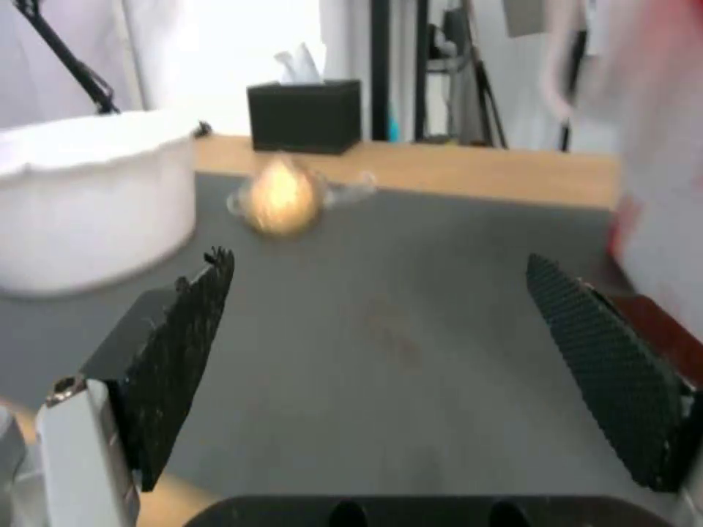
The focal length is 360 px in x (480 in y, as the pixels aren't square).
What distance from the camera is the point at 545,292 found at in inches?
4.55

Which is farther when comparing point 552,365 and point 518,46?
point 518,46

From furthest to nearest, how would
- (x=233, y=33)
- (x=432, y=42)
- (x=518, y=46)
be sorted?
(x=518, y=46), (x=432, y=42), (x=233, y=33)

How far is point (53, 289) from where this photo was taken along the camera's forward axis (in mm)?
323

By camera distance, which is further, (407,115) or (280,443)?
(407,115)

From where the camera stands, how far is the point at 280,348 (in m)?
0.26

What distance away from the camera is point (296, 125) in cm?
69.2

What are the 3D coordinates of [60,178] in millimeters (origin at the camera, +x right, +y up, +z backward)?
(-229, 50, -278)

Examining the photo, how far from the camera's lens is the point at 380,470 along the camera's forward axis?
18.6 cm

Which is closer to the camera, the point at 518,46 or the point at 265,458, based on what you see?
the point at 265,458

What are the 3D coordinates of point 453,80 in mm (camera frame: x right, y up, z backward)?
(498, 684, -1767)

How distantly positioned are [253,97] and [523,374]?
63.7 cm

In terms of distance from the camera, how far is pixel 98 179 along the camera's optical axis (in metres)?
0.29

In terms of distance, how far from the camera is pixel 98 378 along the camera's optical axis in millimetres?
71

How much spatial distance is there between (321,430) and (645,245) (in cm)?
22.2

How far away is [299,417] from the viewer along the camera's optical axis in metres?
0.21

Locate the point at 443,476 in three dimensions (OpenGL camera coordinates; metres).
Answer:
(0.046, -0.081, -0.181)

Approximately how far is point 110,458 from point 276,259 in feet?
1.01

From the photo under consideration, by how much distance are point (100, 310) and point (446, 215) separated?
1.195 feet

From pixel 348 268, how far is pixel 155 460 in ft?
0.89

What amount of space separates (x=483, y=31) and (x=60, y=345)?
9.414ft

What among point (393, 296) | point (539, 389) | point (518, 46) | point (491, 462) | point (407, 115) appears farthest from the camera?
point (518, 46)

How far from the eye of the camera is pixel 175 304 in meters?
0.09
